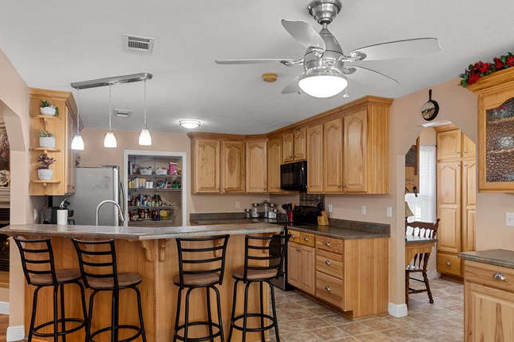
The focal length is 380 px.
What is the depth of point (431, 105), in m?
3.787
